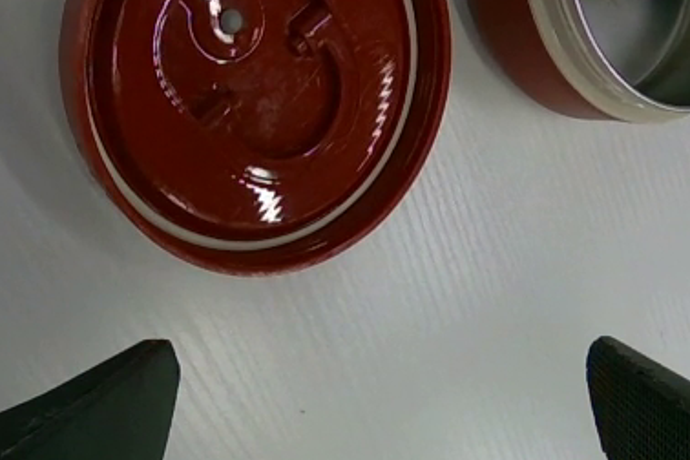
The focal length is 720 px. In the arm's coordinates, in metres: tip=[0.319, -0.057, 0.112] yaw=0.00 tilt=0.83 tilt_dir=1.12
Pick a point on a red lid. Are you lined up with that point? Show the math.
Red lid: at (258, 31)
Going straight down, the gripper lands at: (254, 285)
Error right in the image ≈ -0.003 m
Error up in the image ≈ 0.076 m
Image right, in the arm's axes = (cos(yaw), sin(yaw)) = (cos(0.00), sin(0.00)) = (1.000, 0.000)
Image up, in the arm's axes = (-sin(yaw), cos(yaw)) = (0.000, 1.000)
Move = error right * image right + error up * image up = -0.003 * (1.000, 0.000) + 0.076 * (0.000, 1.000) = (-0.003, 0.076) m
New position = tip + move = (0.319, -0.057) + (-0.003, 0.076) = (0.316, 0.019) m
Distance to move = sqrt((-0.003)^2 + 0.076^2) = 0.076 m
Lined up (within 0.02 m)? 0.076 >= 0.02, so no
